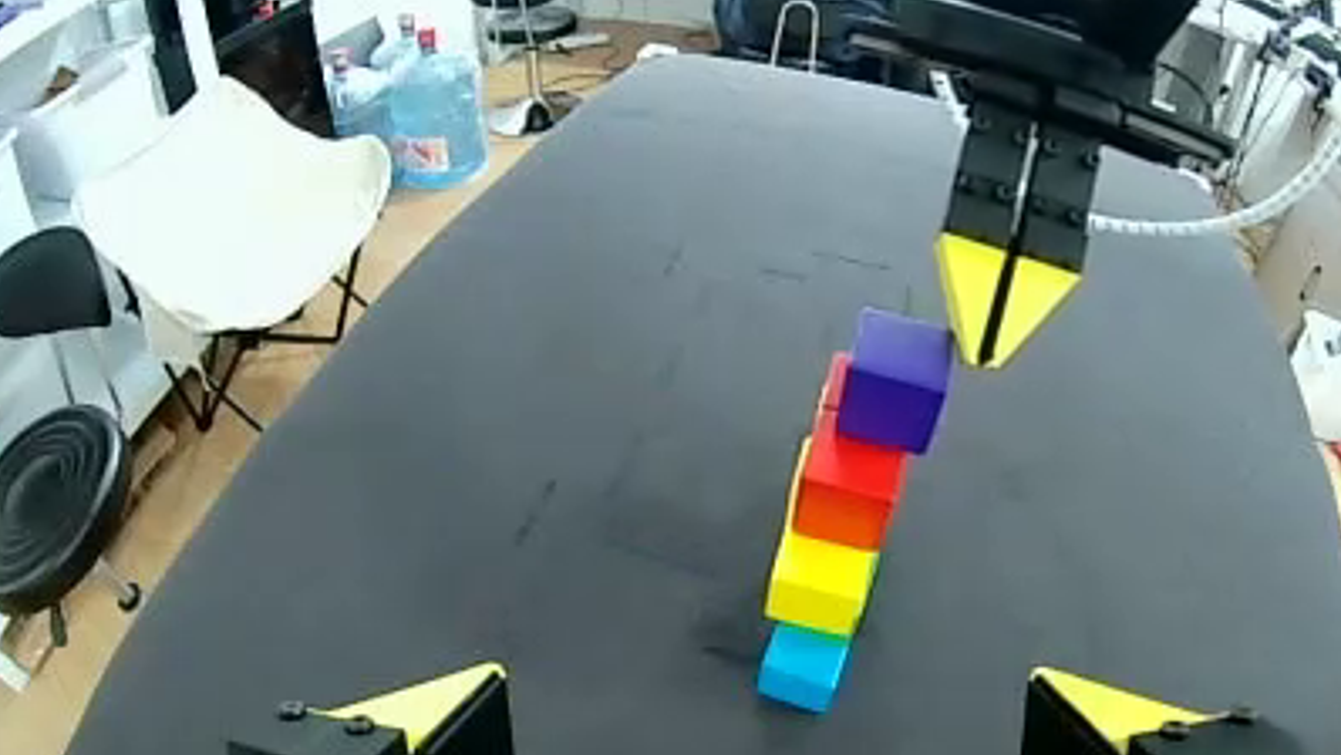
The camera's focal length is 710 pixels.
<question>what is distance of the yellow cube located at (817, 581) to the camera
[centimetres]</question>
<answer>Looks like 22.5 cm.</answer>
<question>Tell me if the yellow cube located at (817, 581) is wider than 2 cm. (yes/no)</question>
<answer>yes</answer>
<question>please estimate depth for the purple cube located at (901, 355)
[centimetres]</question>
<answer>Depth: 21.1 cm.</answer>
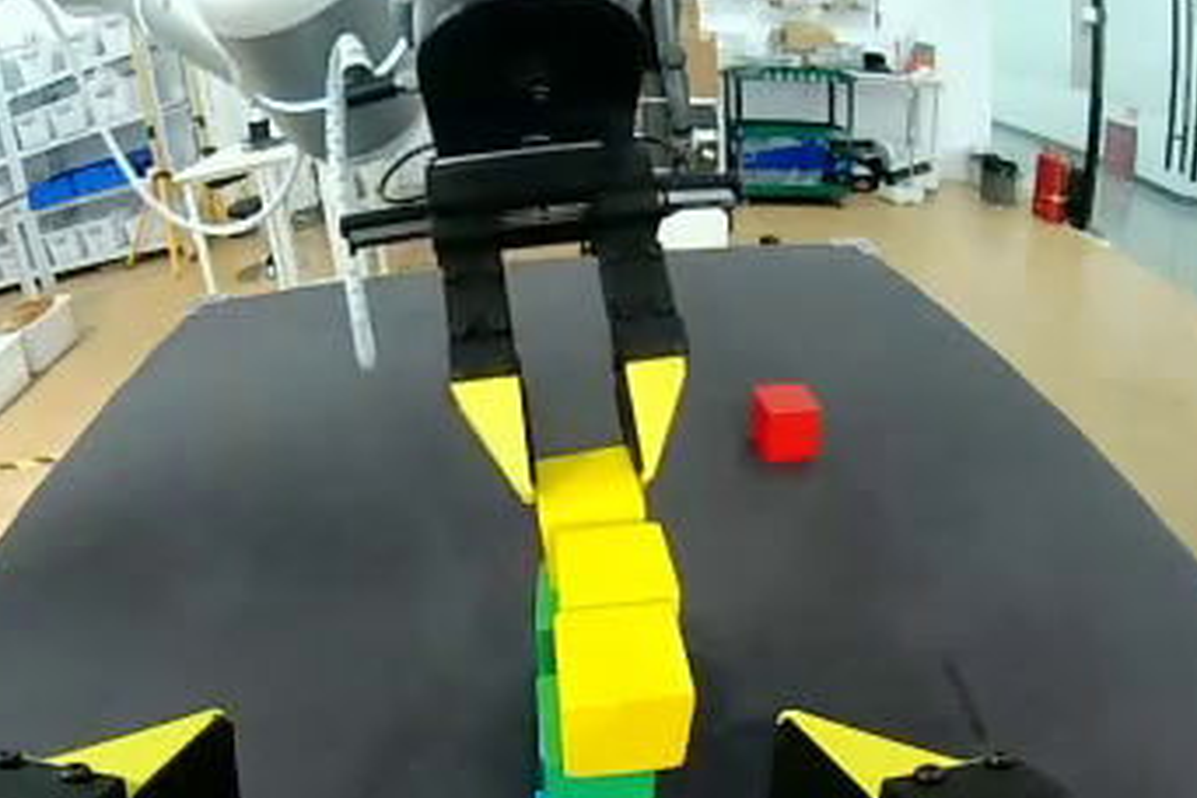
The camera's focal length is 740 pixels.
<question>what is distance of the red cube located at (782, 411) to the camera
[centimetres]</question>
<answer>Looks like 36.7 cm.</answer>
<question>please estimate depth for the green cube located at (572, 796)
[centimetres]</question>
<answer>Depth: 18.6 cm.</answer>
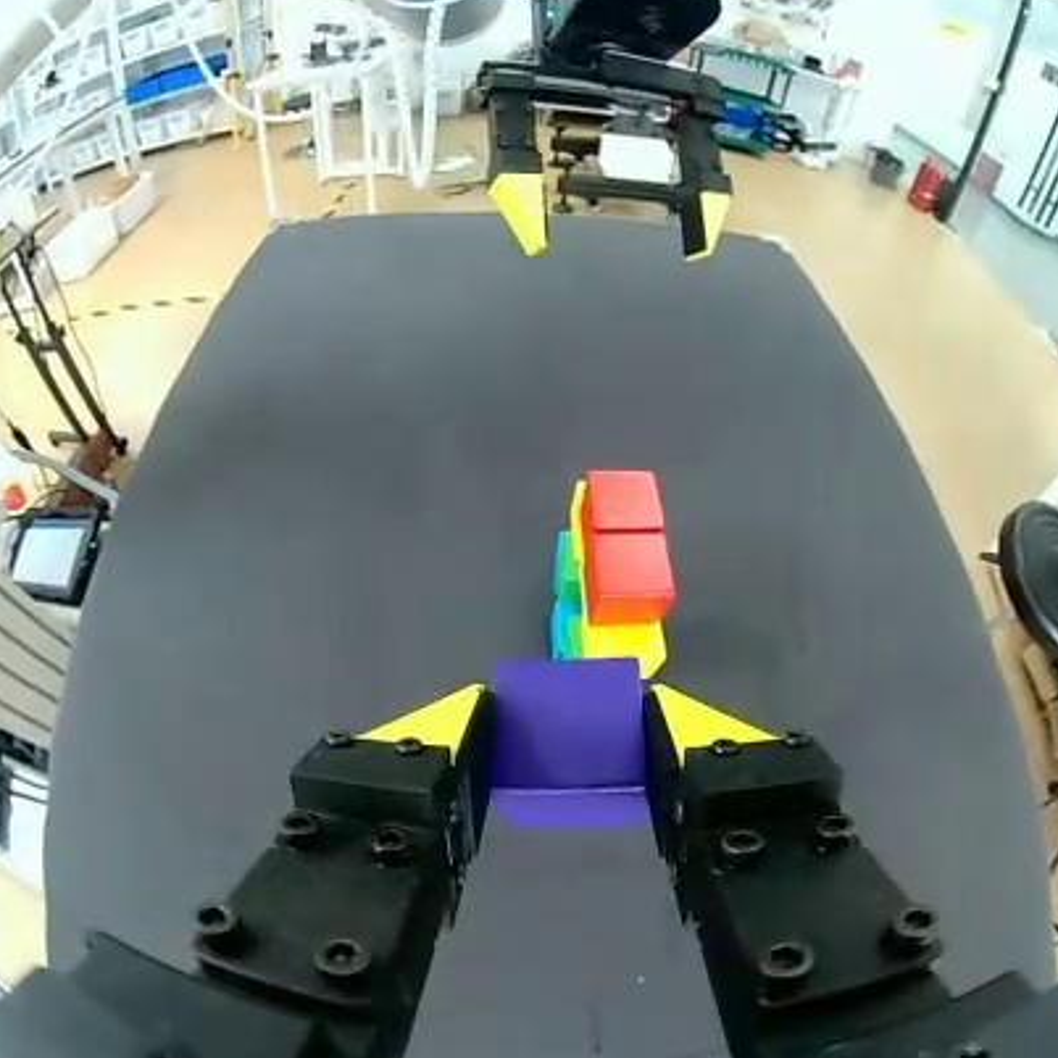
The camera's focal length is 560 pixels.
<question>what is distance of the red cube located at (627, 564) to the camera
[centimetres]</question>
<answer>Looks like 21.7 cm.</answer>
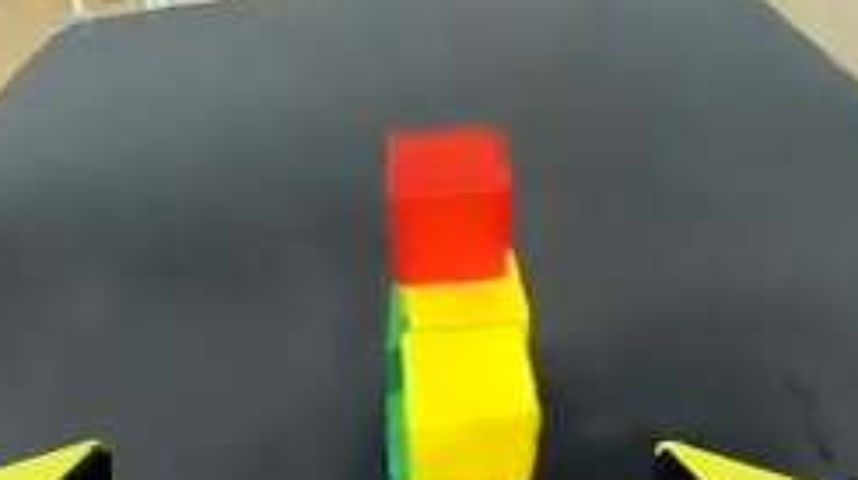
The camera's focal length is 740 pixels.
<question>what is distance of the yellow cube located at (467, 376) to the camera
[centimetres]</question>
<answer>Looks like 17.1 cm.</answer>
